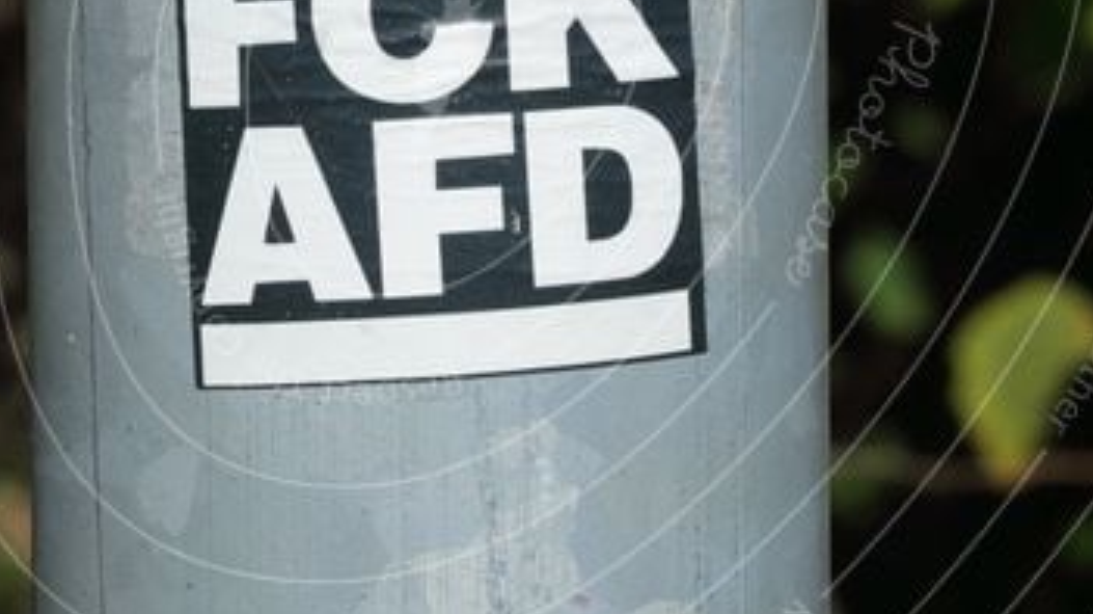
How wide is the green leaf seen at x=1019, y=366 where the fingers would close on it?
a) 0.046 m
b) 0.026 m
c) 0.081 m
-> b) 0.026 m
Say the depth of the black rectangle on sticker seen at x=437, y=104.
a) 0.315 m
b) 0.212 m
c) 0.468 m
-> c) 0.468 m
